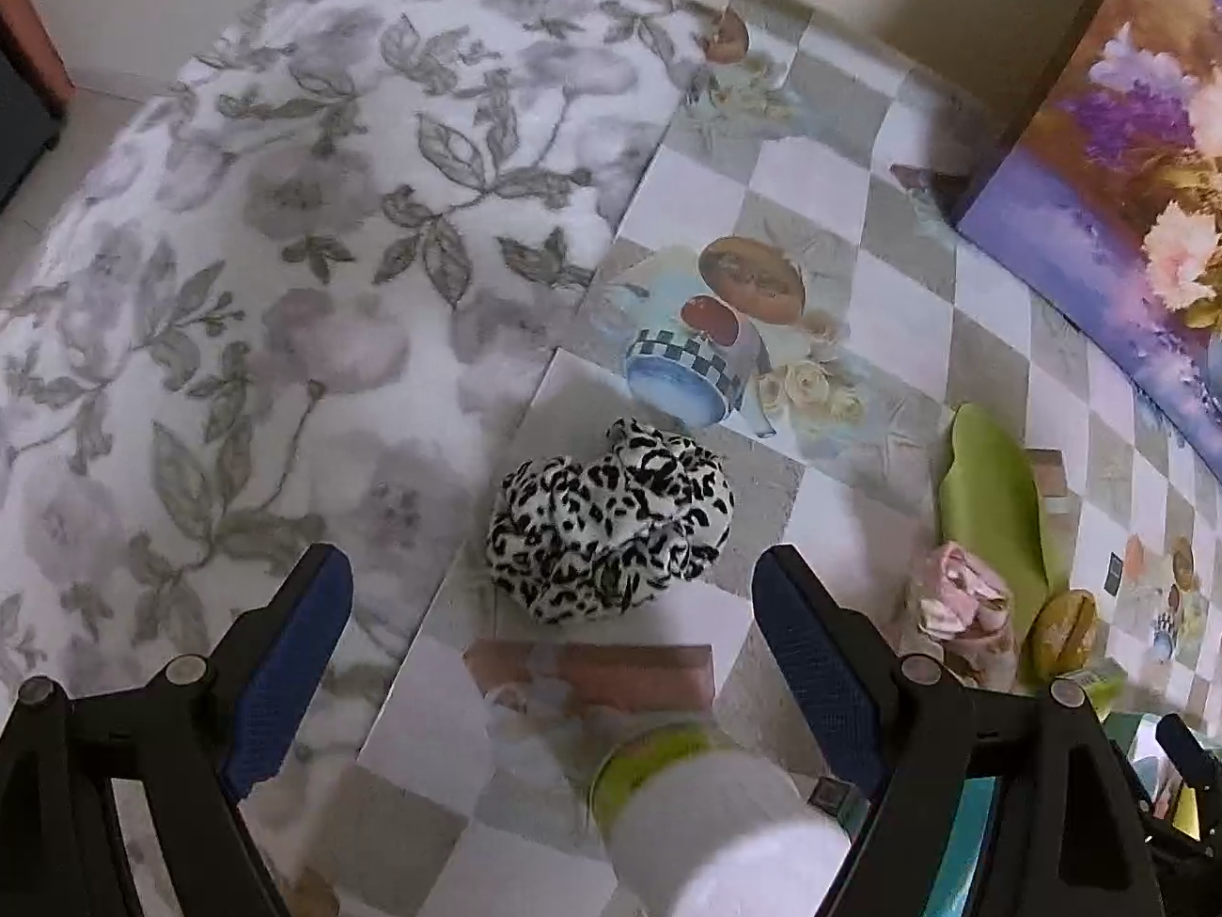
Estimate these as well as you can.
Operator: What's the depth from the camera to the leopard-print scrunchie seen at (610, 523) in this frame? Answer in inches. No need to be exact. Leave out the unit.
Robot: 7
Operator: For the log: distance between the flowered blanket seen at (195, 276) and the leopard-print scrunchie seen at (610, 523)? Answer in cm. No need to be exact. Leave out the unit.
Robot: 22
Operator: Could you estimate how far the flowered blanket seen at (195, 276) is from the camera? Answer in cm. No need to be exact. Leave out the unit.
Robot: 23
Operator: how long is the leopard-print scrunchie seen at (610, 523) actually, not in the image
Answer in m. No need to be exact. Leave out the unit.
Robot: 0.09
